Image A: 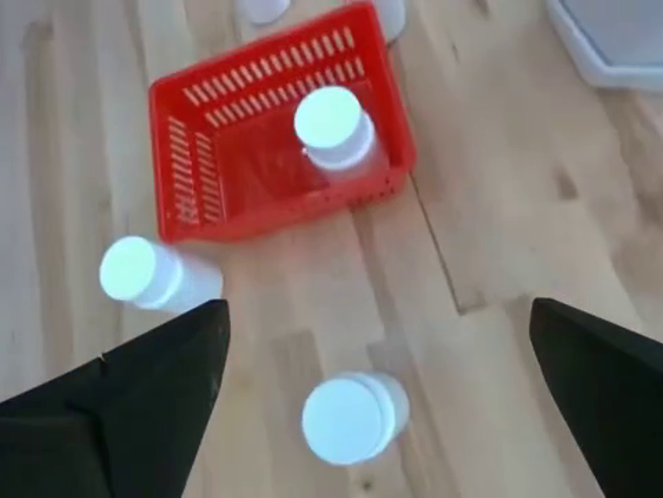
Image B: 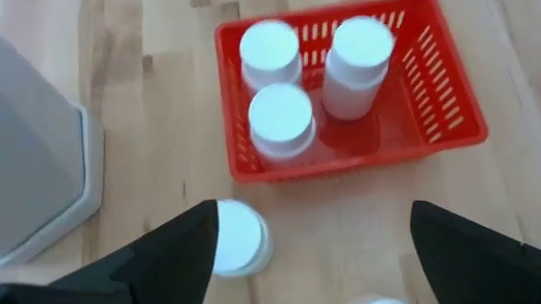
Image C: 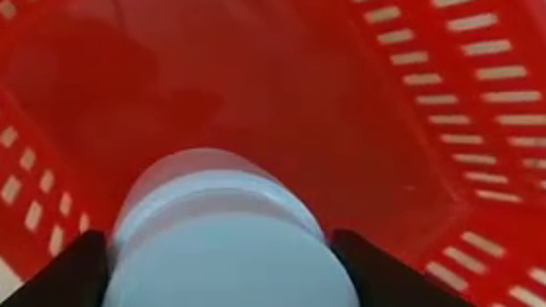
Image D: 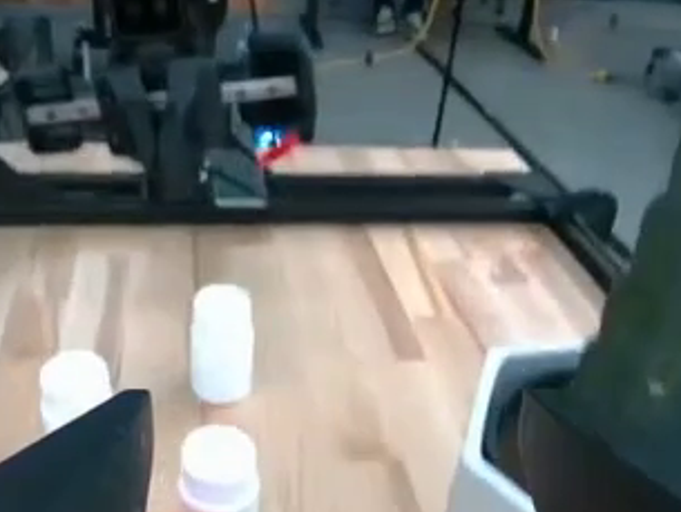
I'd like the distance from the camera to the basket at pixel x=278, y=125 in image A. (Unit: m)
0.323 metres

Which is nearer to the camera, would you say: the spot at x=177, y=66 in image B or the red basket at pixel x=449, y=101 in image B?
the red basket at pixel x=449, y=101 in image B

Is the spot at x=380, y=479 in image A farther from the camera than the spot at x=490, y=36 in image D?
no

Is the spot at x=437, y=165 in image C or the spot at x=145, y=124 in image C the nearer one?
the spot at x=145, y=124 in image C

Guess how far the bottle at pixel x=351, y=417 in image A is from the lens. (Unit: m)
0.195 metres

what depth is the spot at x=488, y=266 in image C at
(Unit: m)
0.188 metres

